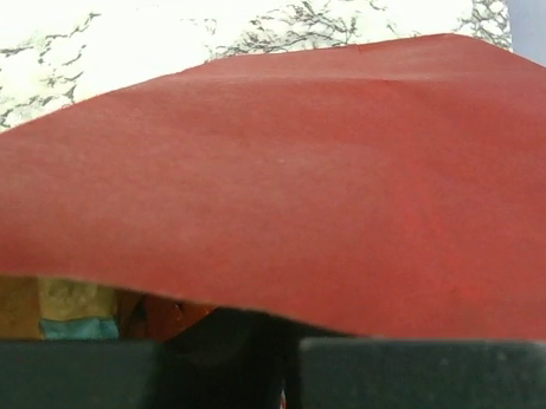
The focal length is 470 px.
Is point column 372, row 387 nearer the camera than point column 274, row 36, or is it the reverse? Point column 372, row 387
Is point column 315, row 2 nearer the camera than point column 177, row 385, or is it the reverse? Point column 177, row 385
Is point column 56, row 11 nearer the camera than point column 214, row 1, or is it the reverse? Point column 56, row 11
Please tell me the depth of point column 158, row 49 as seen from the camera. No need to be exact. Approx. 25 cm
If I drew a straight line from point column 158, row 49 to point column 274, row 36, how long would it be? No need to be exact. Approx. 8 cm
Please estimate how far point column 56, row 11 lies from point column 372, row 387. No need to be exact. Approx. 24 cm
